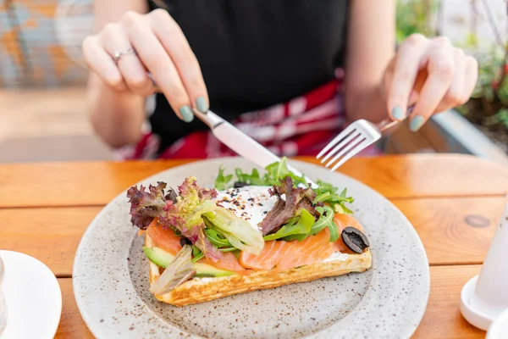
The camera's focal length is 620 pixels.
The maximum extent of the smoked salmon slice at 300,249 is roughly 9 cm.
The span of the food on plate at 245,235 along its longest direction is 15 cm.
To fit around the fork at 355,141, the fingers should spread 2 cm.
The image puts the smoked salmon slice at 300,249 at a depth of 43 cm.
